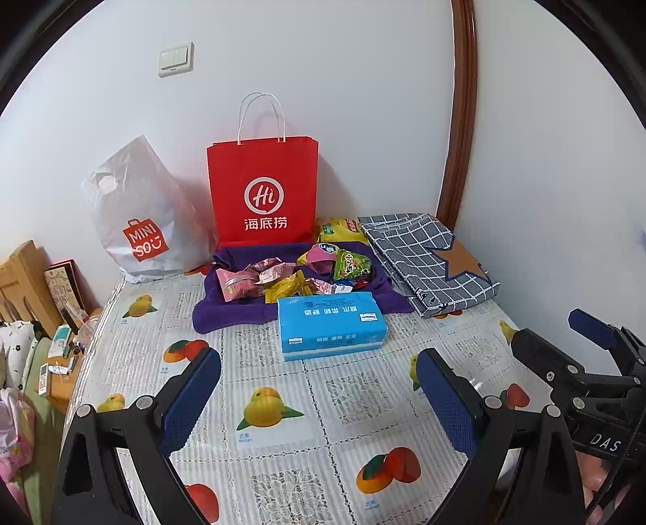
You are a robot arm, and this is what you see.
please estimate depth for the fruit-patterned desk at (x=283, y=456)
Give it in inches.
~9.4 in
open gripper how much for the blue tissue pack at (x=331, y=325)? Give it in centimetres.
~9.6 cm
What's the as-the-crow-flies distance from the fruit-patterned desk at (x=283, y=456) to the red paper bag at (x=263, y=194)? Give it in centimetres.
~47.6 cm
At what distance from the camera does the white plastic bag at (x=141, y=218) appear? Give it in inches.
~15.6 in
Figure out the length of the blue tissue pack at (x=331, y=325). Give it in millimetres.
~155 mm
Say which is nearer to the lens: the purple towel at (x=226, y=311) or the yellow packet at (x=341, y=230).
the purple towel
